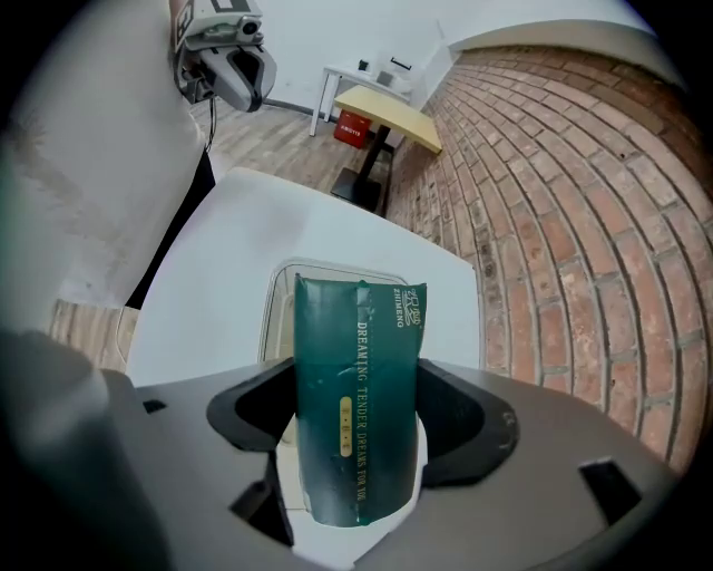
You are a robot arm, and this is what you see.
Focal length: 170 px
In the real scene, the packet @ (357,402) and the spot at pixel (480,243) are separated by 500 mm, point to point.
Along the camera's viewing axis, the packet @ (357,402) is 57 mm out.
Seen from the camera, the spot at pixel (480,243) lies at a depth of 395 mm.
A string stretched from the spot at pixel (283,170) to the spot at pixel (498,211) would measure 1493 mm.
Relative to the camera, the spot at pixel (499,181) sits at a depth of 358 mm.
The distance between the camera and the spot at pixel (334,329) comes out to 64 mm.
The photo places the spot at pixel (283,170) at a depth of 1193 mm.
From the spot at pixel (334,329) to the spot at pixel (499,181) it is 599 mm.
